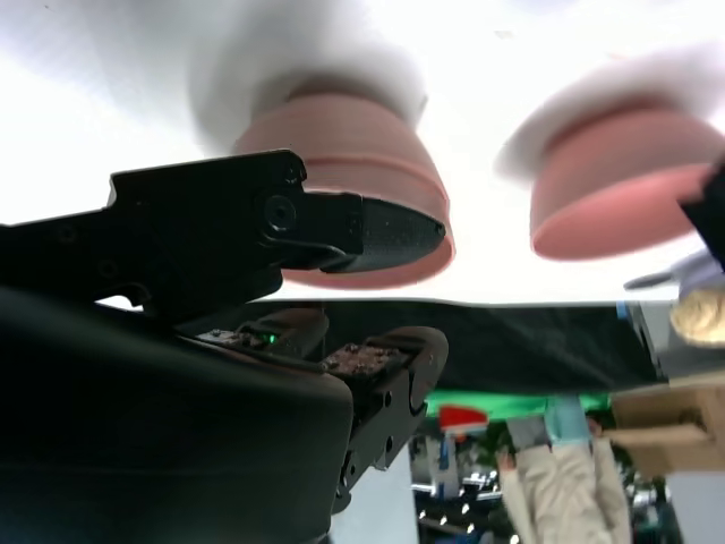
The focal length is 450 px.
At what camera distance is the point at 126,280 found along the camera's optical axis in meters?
0.070

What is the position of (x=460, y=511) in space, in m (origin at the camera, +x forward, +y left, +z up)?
(4.628, -0.992, -2.466)

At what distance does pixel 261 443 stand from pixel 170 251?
3.5 cm

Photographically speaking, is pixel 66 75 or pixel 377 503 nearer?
pixel 66 75

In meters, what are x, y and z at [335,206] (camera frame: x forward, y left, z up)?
(0.100, 0.007, 0.015)

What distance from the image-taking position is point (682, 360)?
1.498m

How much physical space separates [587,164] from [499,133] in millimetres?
54

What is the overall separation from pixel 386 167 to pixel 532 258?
344mm

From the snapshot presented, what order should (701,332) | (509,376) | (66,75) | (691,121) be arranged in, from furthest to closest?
(509,376), (701,332), (691,121), (66,75)

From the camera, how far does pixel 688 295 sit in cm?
50.4

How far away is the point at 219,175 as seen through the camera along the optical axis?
0.081m

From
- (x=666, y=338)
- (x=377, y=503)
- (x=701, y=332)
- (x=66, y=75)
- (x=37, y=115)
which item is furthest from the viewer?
(x=377, y=503)

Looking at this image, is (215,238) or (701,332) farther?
(701,332)

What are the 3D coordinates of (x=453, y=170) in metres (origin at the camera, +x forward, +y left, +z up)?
(0.308, -0.061, 0.072)

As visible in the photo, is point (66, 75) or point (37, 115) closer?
point (66, 75)

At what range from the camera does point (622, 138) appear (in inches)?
9.94

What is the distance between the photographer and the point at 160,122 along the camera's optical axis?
236mm

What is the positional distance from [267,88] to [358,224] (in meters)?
0.148

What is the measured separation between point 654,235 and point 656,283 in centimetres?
31.5

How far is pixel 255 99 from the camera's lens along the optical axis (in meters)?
0.227

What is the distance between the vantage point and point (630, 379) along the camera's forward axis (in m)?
0.859

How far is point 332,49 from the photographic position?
7.94 inches

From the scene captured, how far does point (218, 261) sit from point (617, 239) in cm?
32.9
